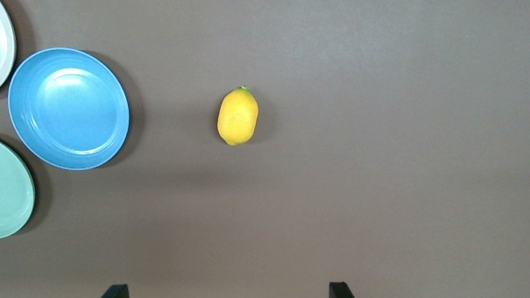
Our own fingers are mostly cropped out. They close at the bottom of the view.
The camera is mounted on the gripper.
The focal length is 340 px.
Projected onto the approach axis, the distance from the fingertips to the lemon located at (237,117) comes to 35.6 centimeters.
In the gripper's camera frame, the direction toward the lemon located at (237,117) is up.
